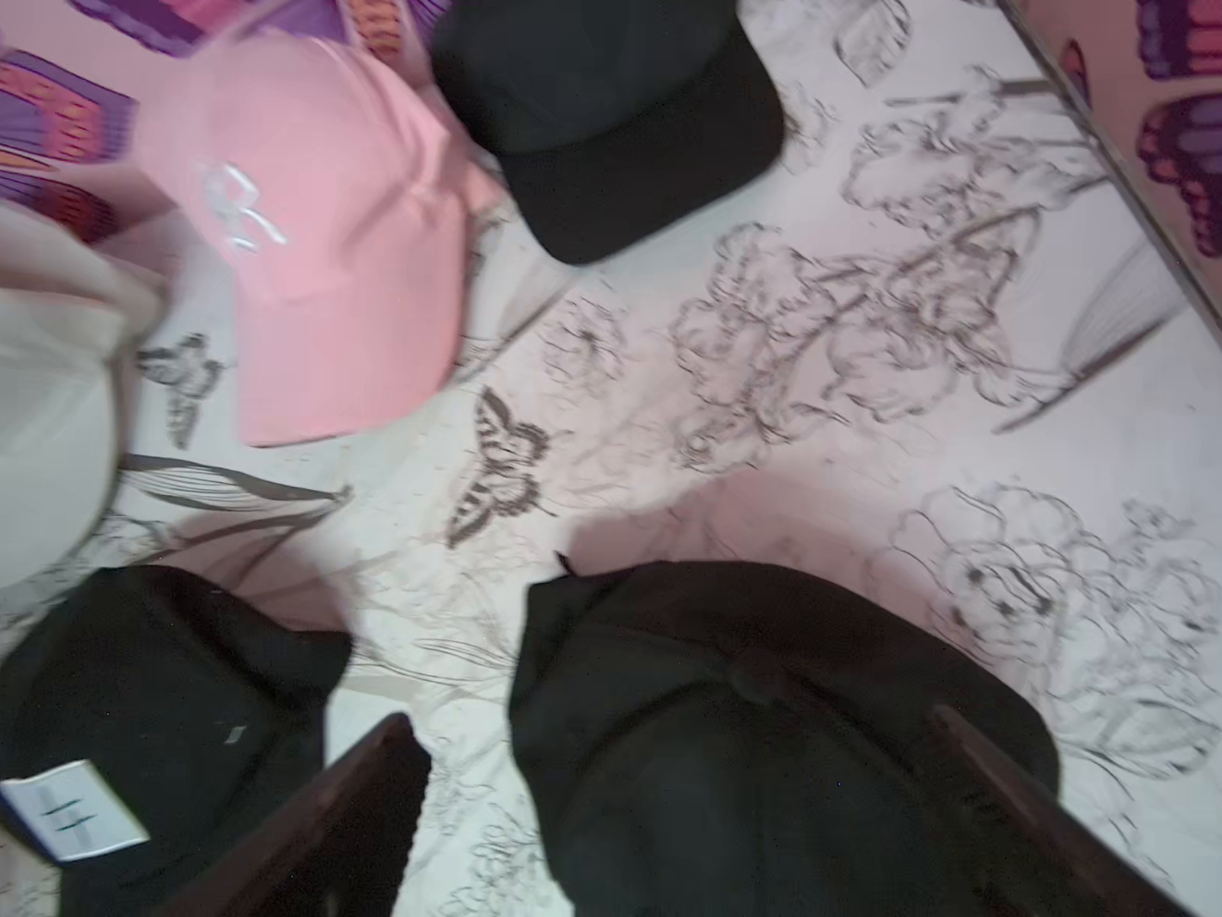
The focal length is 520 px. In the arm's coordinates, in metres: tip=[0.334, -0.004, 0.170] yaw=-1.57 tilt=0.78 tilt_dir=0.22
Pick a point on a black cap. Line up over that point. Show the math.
Black cap: pixel (619, 100)
Going straight down, the gripper lands at: (717, 692)
Error right in the picture ≈ -0.059 m
Error up in the picture ≈ 0.299 m
Picture right, in the arm's axes = (cos(yaw), sin(yaw)) = (cos(-1.57), sin(-1.57)) = (0.001, -1.000)
Picture up, in the arm's axes = (-sin(yaw), cos(yaw)) = (1.000, 0.001)
Move = error right · picture right + error up · picture up = -0.059 · (0.001, -1.000) + 0.299 · (1.000, 0.001) = (0.299, 0.059) m
New position = tip + move = (0.334, -0.004) + (0.299, 0.059) = (0.633, 0.055) m
Distance to move = √(0.299² + 0.059²) = 0.305 m
Lined up to begin with (within 0.02 m)? 0.305 ≥ 0.02, so no
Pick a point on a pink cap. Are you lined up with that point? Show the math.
Pink cap: pixel (314, 166)
Going straight down, the gripper lands at: (717, 692)
Error right in the picture ≈ -0.202 m
Error up in the picture ≈ 0.226 m
Picture right, in the arm's axes = (cos(yaw), sin(yaw)) = (cos(-1.57), sin(-1.57)) = (0.001, -1.000)
Picture up, in the arm's axes = (-sin(yaw), cos(yaw)) = (1.000, 0.001)
Move = error right · picture right + error up · picture up = -0.202 · (0.001, -1.000) + 0.226 · (1.000, 0.001) = (0.226, 0.202) m
New position = tip + move = (0.334, -0.004) + (0.226, 0.202) = (0.560, 0.198) m
Distance to move = √(0.226² + 0.202²) = 0.303 m
Lined up (within 0.02 m)? 0.303 ≥ 0.02, so no
